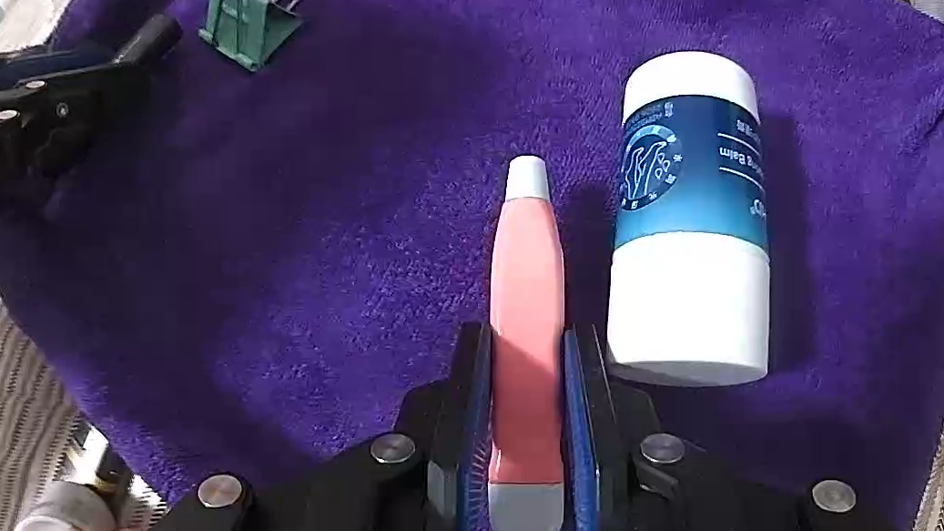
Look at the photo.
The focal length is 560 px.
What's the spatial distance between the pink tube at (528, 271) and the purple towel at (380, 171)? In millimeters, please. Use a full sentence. Going straight from the pink tube at (528, 271) to the purple towel at (380, 171) covers 62 mm.
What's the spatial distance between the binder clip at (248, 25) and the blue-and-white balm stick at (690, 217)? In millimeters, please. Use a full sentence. Going straight from the binder clip at (248, 25) to the blue-and-white balm stick at (690, 217) covers 161 mm.
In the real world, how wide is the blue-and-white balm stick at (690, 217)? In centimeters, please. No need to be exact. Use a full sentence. Width-wise, the blue-and-white balm stick at (690, 217) comes in at 3 cm.
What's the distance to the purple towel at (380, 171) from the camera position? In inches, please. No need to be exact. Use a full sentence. The purple towel at (380, 171) lies at roughly 6 in from the camera.
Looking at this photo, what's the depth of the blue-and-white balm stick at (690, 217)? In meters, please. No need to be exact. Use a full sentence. Seen from the camera, the blue-and-white balm stick at (690, 217) lies at a depth of 0.11 m.
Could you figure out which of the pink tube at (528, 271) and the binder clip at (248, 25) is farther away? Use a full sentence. Depth comparison of the pink tube at (528, 271) and the binder clip at (248, 25): the farther is the binder clip.
